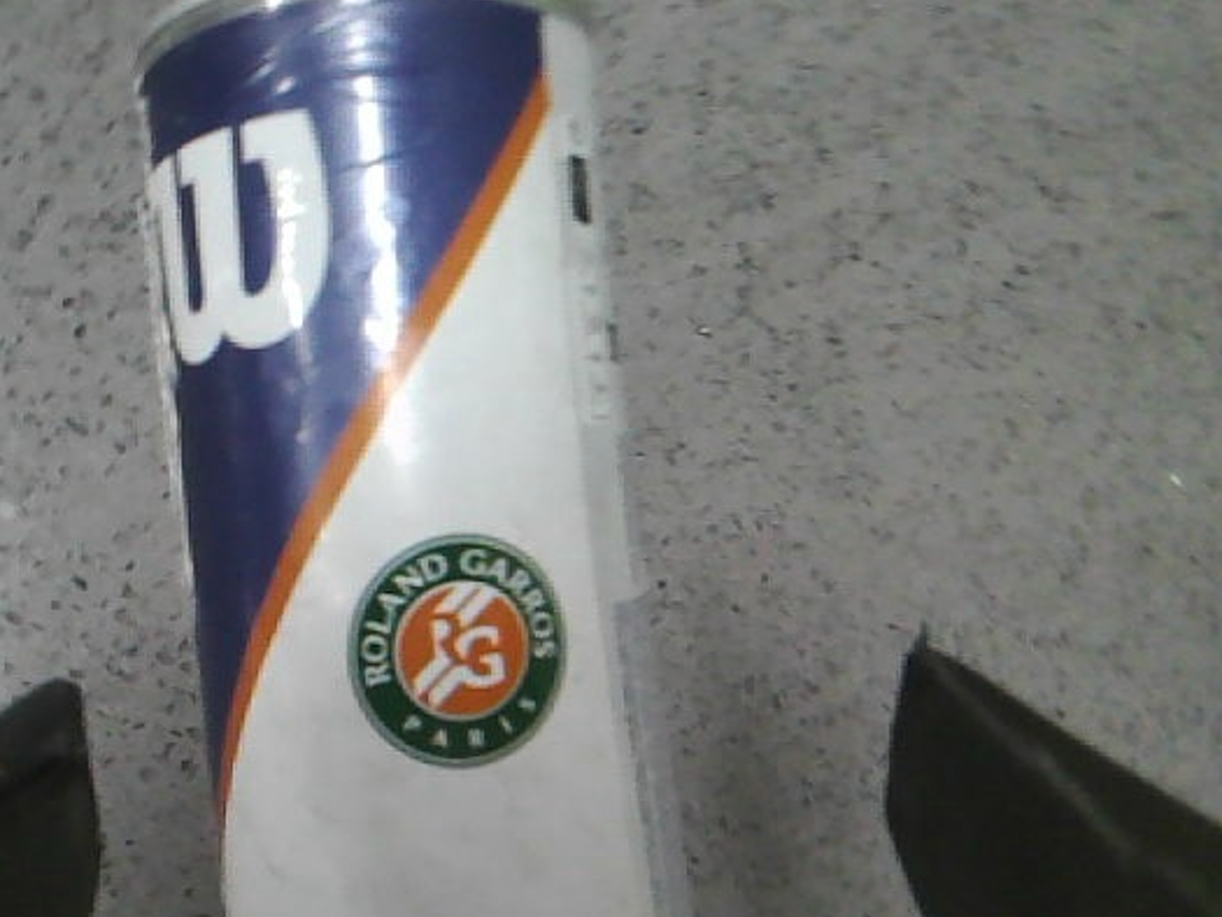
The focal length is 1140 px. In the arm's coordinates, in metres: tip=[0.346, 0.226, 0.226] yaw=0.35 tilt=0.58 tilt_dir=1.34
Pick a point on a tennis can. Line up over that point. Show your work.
Tennis can: pixel (450, 839)
Where the gripper would land: (409, 716)
Error right in the image ≈ 0.005 m
Error up in the image ≈ -0.016 m
Image right, in the arm's axes = (cos(yaw), sin(yaw)) = (cos(0.35), sin(0.35)) = (0.939, 0.343)
Image up, in the arm's axes = (-sin(yaw), cos(yaw)) = (-0.343, 0.939)
Move = error right × image right + error up × image up = 0.005 × (0.939, 0.343) + (-0.016) × (-0.343, 0.939) = (0.010, -0.013) m
Goal = tip + move = (0.346, 0.226) + (0.010, -0.013) = (0.356, 0.213) m
Distance to move = √(0.010² + (-0.013)²) = 0.016 m
Already lined up (within 0.02 m)? 0.016 < 0.02, so yes
